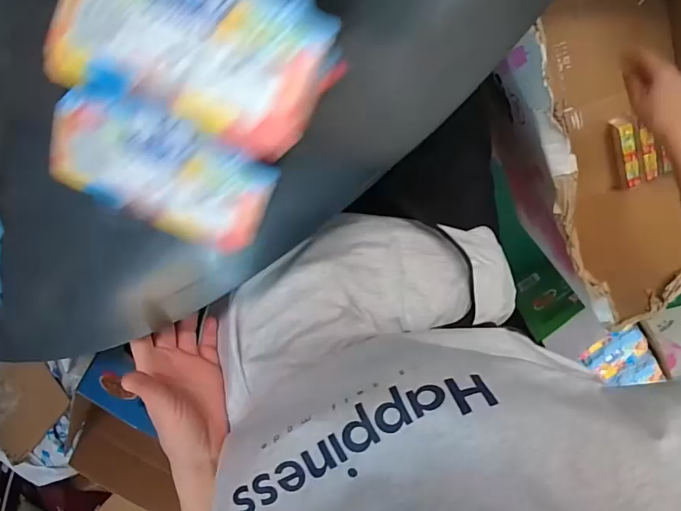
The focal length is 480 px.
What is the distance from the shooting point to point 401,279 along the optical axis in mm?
380

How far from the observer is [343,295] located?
0.37 meters

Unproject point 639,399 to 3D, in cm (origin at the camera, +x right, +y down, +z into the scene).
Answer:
(15.2, 8.0, 20.9)

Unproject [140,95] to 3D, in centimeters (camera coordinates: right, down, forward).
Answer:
(-11.3, -7.9, 23.1)

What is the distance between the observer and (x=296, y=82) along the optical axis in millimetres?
223

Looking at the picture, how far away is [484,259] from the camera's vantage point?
410 mm

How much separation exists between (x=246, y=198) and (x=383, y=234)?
0.15 m

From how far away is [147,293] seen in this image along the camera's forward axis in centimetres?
32.5

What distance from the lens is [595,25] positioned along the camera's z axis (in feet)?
1.98

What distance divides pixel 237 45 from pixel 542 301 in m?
1.02

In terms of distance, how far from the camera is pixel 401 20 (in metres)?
0.24

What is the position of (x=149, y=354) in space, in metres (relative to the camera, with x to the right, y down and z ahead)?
(-0.166, 0.079, 0.375)

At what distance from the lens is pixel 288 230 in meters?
0.30

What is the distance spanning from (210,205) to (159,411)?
0.539 feet

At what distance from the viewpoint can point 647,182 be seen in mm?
696
